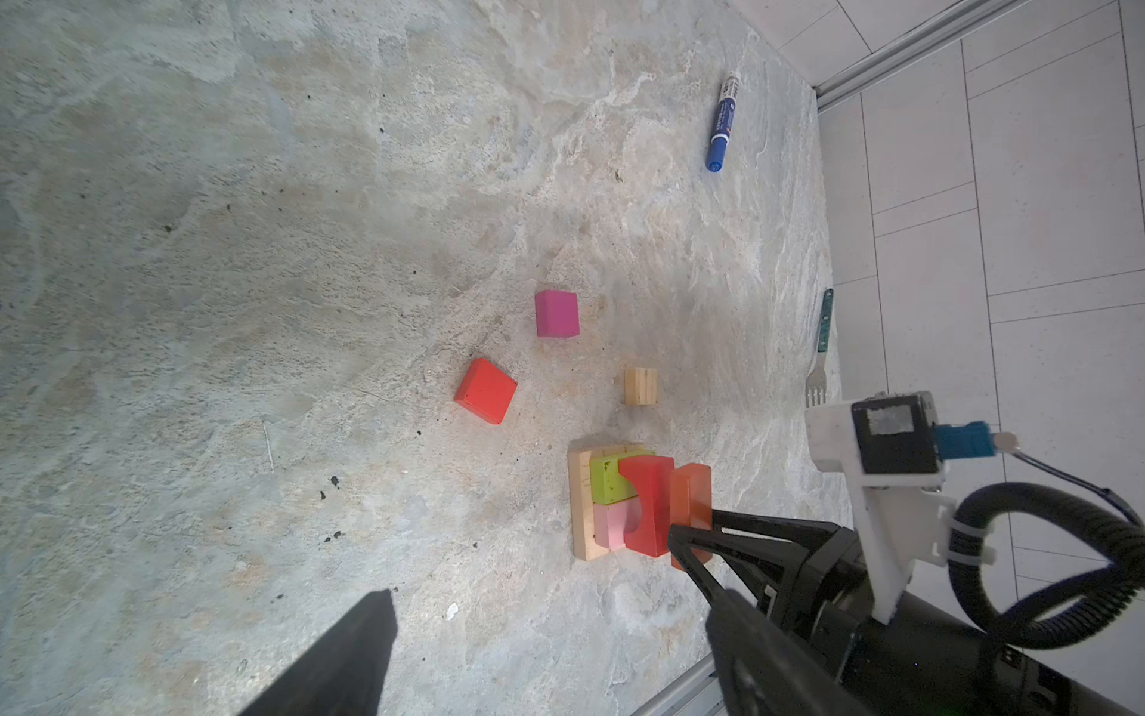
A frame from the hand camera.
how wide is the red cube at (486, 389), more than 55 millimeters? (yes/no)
No.
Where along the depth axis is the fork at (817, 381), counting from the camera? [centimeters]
Roughly 58.2 centimeters.
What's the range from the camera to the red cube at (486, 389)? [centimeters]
Roughly 25.4 centimeters.
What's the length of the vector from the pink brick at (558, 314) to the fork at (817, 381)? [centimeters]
Roughly 48.2 centimeters.
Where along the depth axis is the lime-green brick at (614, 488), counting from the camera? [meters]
Roughly 0.294 meters.
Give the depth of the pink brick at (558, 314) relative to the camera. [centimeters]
Roughly 29.3 centimeters.
